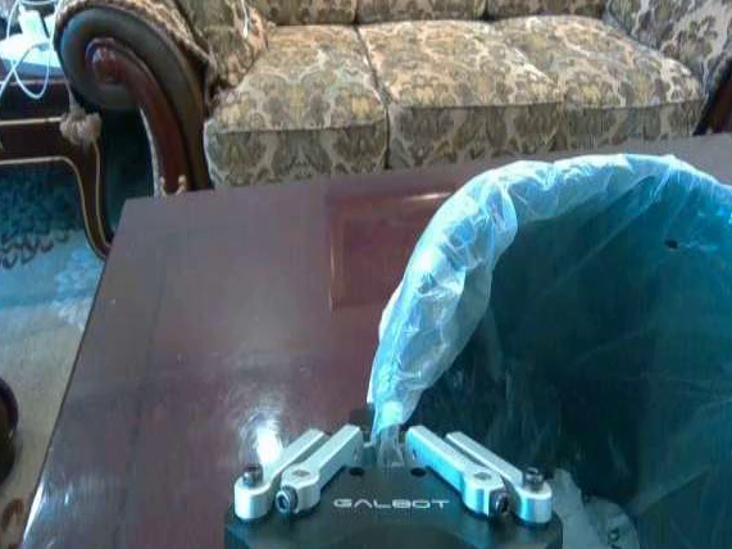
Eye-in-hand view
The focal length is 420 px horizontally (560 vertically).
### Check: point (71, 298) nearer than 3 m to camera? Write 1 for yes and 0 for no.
1

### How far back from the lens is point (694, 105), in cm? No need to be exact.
139 cm

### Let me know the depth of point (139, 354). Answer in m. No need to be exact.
0.57 m

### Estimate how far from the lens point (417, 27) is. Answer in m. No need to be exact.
1.59 m

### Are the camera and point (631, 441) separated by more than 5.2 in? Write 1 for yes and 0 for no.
1

